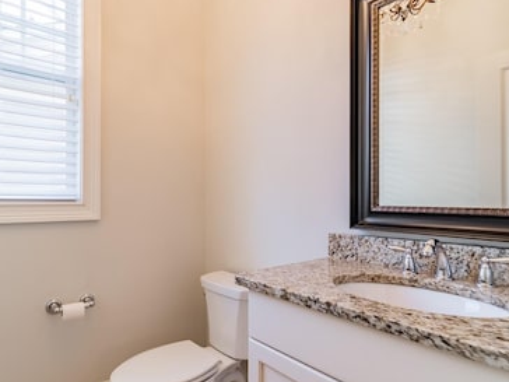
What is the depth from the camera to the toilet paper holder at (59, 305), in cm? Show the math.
Edge pixels: (45, 309), (96, 302)
Actual span across the view ~ 23.6 cm
Span in pixels = sqrt((96 - 45)**2 + (309 - 302)**2) = 51 px
Focal length ~ 340 px
Depth = focal length * actual span / span in pixels = 340 * 23.6 / 51 = 157.3 cm
